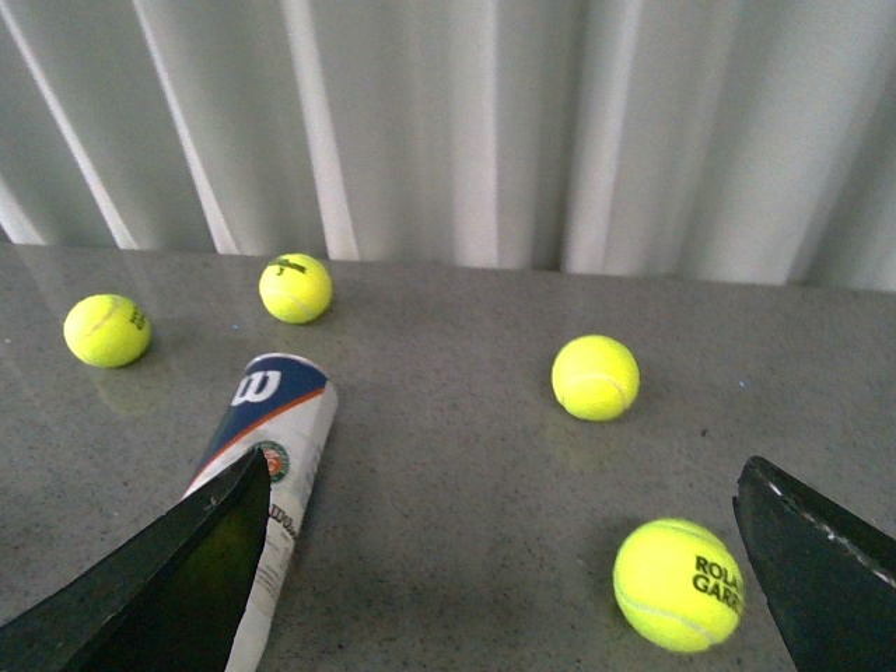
Give the two-axis move, ignoring depth, that centers the gripper on the ball. (in cm) Format: JSON Use signs: + is right and up. Answer: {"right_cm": 10.9, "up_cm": -17.9}
